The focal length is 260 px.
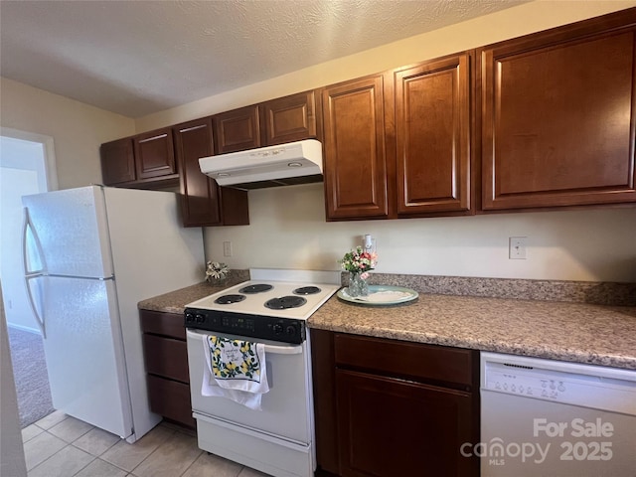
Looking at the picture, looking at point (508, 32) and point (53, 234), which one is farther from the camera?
point (53, 234)

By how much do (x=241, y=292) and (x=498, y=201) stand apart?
159 cm

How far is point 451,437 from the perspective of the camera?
108cm

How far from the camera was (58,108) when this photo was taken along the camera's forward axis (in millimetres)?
2037

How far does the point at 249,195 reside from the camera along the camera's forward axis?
2135mm

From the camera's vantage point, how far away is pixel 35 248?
181 cm

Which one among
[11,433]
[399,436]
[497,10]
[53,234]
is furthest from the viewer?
[53,234]

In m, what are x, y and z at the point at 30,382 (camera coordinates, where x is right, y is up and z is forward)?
(-2.66, -1.33, 2.44)

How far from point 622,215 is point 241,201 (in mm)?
2224

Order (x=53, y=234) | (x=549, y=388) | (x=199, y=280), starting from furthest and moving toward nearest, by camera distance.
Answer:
(x=199, y=280) → (x=53, y=234) → (x=549, y=388)

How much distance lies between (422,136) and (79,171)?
2.63 m

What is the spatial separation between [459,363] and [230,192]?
1.74 meters

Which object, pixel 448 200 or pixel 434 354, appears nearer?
pixel 434 354

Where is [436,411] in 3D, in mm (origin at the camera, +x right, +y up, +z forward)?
(496, -724, 1099)

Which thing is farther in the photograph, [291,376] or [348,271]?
[348,271]

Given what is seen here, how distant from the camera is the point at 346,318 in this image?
1279mm

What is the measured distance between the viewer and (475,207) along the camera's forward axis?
128 cm

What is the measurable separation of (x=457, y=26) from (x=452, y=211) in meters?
1.08

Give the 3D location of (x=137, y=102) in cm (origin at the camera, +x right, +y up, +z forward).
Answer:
(-153, 115, 223)

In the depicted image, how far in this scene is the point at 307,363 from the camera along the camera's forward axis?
4.25 feet

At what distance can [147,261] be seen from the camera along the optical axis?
180cm

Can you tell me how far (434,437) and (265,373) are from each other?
795 millimetres

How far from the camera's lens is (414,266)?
1.69 metres
